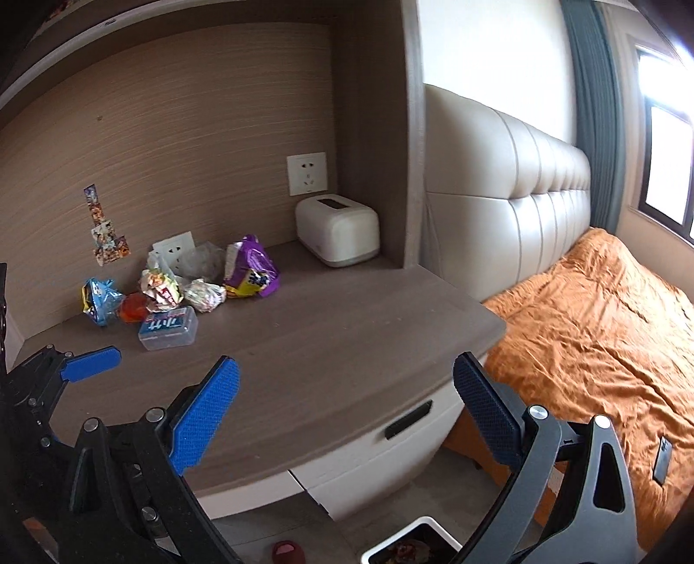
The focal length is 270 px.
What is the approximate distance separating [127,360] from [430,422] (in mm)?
476

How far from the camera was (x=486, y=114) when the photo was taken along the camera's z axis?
528mm

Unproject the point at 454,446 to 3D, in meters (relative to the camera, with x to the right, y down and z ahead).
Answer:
(0.361, 0.537, 0.718)

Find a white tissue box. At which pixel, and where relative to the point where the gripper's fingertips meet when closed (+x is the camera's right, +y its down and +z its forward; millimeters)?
(337, 237), offset (-15, -114, 299)

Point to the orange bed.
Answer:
[607,330]

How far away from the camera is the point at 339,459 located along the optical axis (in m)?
0.276

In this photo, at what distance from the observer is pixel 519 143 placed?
0.577 metres

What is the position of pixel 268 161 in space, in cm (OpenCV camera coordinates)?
(-15.1, -24.1, 46.7)

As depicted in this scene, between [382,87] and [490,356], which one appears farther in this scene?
[490,356]

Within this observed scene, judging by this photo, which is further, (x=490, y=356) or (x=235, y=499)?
(x=490, y=356)

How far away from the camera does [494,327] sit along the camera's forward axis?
1.040 feet

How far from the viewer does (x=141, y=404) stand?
21.8 cm

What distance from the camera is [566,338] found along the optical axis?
591mm

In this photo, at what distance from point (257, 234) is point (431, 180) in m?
0.412

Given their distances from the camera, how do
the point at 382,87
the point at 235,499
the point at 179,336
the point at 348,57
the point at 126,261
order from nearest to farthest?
the point at 235,499 → the point at 179,336 → the point at 382,87 → the point at 348,57 → the point at 126,261

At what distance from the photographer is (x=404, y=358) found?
0.942 feet

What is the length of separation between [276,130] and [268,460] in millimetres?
523

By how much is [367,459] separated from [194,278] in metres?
0.414

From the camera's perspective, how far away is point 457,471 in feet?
2.481
